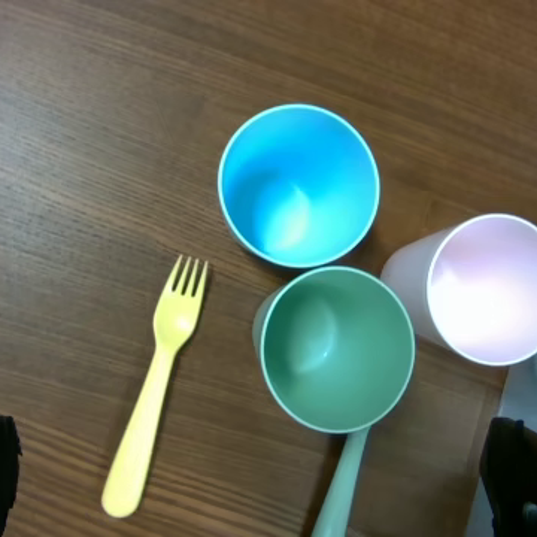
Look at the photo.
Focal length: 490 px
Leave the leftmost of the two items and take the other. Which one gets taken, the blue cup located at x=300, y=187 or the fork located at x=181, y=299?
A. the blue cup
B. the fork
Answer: A
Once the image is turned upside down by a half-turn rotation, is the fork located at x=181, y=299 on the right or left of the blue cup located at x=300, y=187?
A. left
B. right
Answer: B
